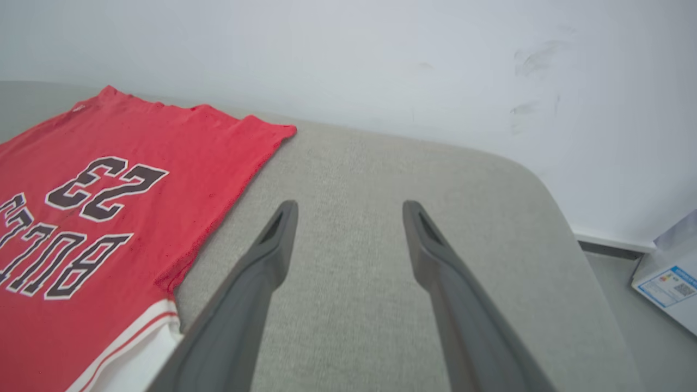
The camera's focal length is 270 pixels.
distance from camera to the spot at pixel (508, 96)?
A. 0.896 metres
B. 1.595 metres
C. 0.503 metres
C
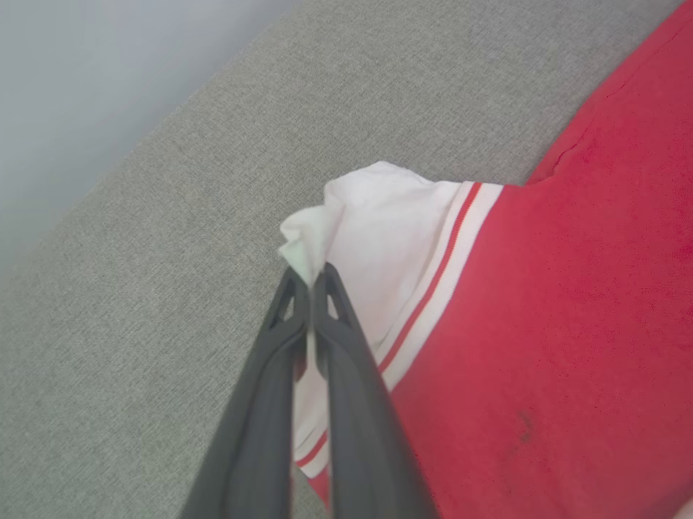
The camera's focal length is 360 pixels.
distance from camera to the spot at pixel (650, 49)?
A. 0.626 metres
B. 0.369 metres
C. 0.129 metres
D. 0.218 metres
D
